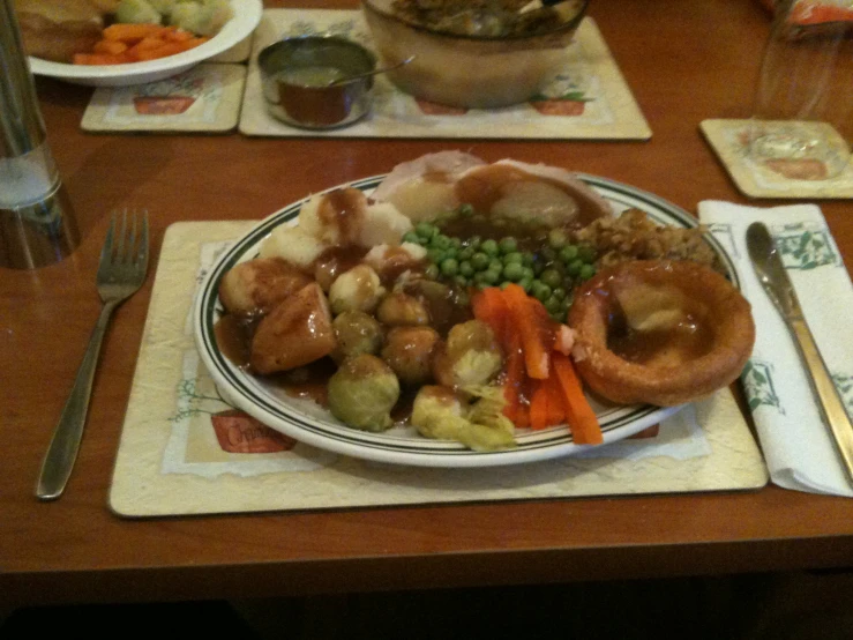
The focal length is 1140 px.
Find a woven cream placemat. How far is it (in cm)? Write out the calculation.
Location: (299, 476)
Opposite edges: (128, 407), (761, 485)
Apparent span = √((761 − 128)² + (485 − 407)²) = 638 px
Physical span ≈ 29.7 cm
Distance = focal length × physical span ÷ apparent span = 1140 × 29.7 ÷ 638 = 53.1 cm
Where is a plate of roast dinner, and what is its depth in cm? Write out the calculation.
Location: (470, 313)
Opposite edges: (197, 322), (747, 304)
Apparent span = √((747 − 197)² + (322 − 304)²) = 550 px
Physical span ≈ 26.9 cm
Distance = focal length × physical span ÷ apparent span = 1140 × 26.9 ÷ 550 = 55.8 cm
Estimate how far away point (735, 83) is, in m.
0.839
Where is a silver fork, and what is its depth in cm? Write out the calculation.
Location: (112, 295)
Opposite edges: (47, 498), (144, 211)
Apparent span = √((144 − 47)² + (498 − 211)²) = 303 px
Physical span ≈ 16.0 cm
Distance = focal length × physical span ÷ apparent span = 1140 × 16.0 ÷ 303 = 60.2 cm
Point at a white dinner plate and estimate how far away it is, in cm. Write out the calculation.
Location: (410, 441)
Opposite edges: (216, 381), (738, 284)
Apparent span = √((738 − 216)² + (381 − 284)²) = 531 px
Physical span ≈ 24.3 cm
Distance = focal length × physical span ÷ apparent span = 1140 × 24.3 ÷ 531 = 52.2 cm
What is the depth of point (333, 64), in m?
0.785
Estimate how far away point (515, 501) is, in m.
0.515
